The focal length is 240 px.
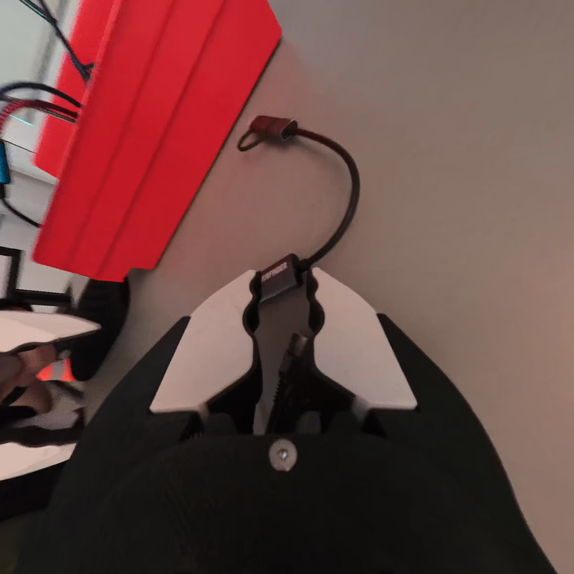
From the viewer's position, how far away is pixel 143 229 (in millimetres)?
246

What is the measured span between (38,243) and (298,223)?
0.212 meters

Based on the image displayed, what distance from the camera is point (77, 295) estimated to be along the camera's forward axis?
452 millimetres

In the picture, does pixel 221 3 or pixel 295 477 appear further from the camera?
pixel 221 3

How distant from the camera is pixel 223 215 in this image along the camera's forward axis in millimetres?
223

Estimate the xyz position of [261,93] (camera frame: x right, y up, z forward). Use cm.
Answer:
(-2.3, 17.3, 21.5)

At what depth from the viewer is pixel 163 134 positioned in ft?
0.656

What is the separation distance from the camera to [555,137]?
0.319 ft

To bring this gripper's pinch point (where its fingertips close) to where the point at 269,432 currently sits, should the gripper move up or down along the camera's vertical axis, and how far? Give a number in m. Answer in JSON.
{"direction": "down", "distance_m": 0.097}

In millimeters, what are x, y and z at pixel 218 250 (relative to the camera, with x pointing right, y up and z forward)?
(-63, 34, 219)

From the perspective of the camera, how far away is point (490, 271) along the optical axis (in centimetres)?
10.4

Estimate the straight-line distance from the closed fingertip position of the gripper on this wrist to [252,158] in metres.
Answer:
0.127

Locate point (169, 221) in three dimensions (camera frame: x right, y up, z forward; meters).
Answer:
(-0.125, 0.070, 0.257)

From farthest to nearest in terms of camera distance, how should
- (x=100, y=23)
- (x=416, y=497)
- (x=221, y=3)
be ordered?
1. (x=100, y=23)
2. (x=221, y=3)
3. (x=416, y=497)

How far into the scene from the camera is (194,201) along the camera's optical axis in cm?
25.6

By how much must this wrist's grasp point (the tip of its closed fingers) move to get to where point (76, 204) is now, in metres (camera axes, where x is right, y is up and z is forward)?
(-0.169, 0.060, 0.050)

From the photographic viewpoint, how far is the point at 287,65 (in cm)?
20.1

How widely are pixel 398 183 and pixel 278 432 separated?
16.0 centimetres

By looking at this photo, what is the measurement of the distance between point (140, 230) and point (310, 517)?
0.272 meters

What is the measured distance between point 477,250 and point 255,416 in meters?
0.162

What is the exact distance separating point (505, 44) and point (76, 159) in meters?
0.264

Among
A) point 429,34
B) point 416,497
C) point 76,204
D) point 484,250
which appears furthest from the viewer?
point 76,204

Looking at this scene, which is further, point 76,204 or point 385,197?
point 76,204

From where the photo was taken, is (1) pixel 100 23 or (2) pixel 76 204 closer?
(2) pixel 76 204

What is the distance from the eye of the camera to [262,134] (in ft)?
0.642

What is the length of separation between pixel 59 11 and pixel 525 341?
9.497ft

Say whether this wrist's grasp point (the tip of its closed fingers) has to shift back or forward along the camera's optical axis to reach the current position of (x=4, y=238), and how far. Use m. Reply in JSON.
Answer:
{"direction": "forward", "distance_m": 1.900}
